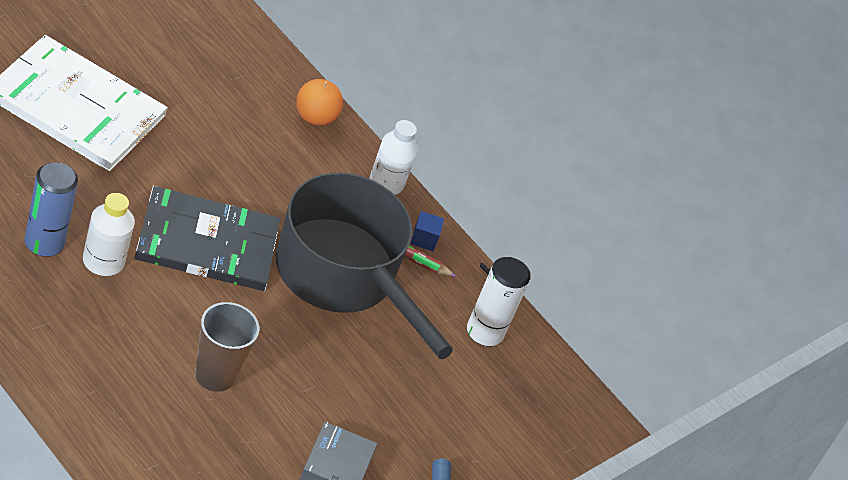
### Where along the depth axis is the marker at x=427, y=262, counting from the camera?
Estimated at 10.1 feet.

### Where along the depth axis is the point at x=327, y=107, counting from the camera?
Estimated at 10.4 feet.

### Where along the depth axis is the pot at x=349, y=249, counting from the camera?
Estimated at 10.1 feet.

### Where along the depth axis is the cube at x=427, y=231, counting from the camera?
Estimated at 10.1 feet.

### Where along the depth axis is the bottle at x=109, y=236, counting from the camera?
Estimated at 9.4 feet.

